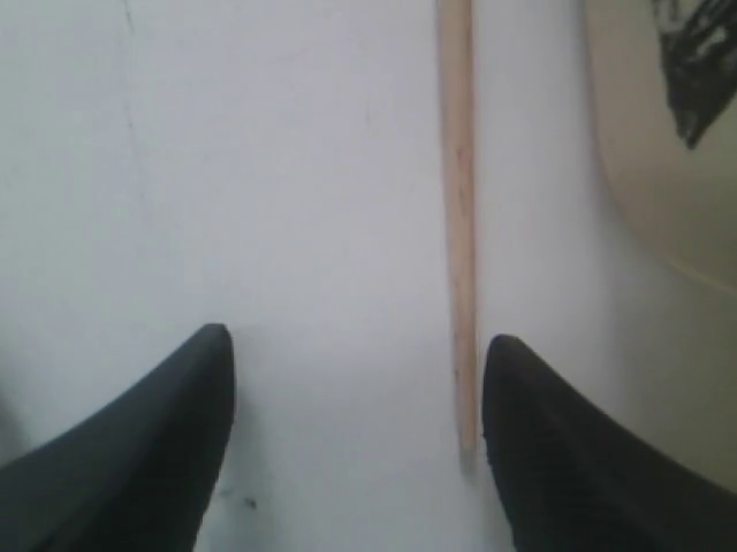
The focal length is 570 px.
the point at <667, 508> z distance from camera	0.068 m.
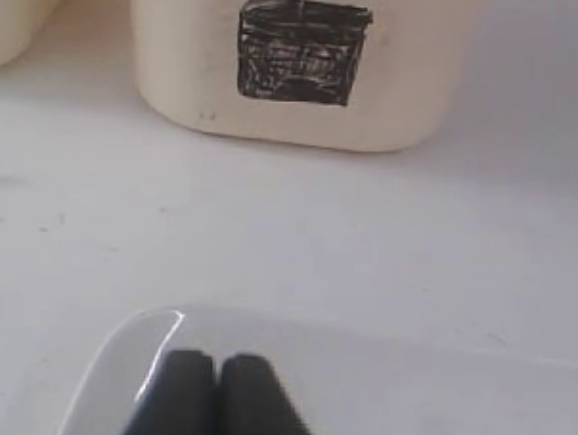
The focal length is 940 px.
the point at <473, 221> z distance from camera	0.434 m.
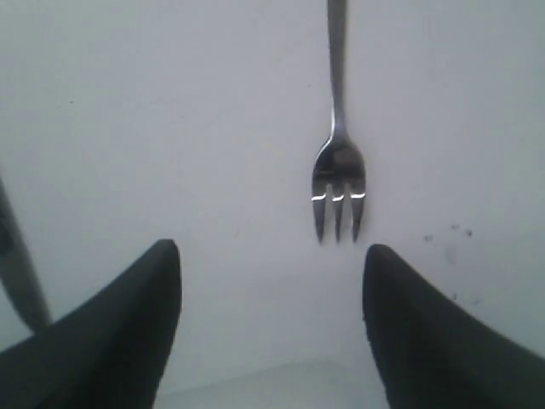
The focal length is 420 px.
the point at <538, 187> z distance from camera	0.198 m.
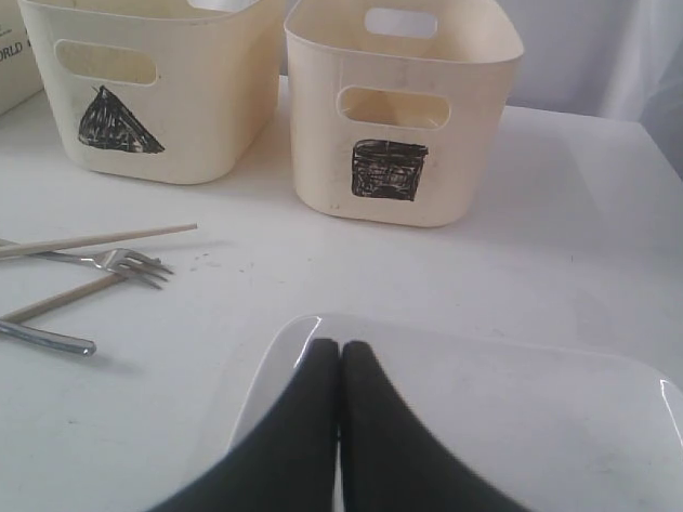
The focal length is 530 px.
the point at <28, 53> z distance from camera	0.589 m.
